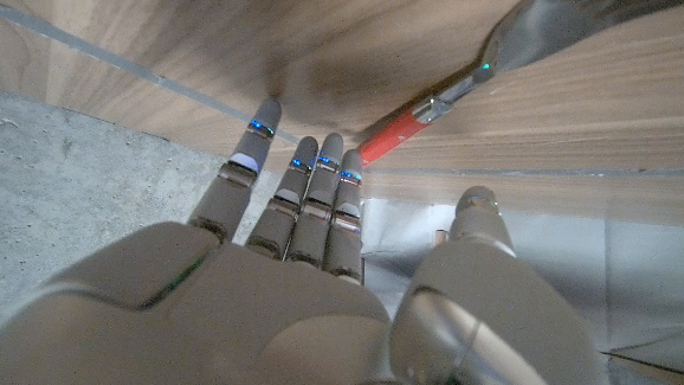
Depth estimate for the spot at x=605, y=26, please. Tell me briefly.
Depth: 2.9 in.
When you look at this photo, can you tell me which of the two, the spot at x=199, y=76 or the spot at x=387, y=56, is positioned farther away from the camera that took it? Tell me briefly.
The spot at x=199, y=76.
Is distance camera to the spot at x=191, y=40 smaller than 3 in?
No
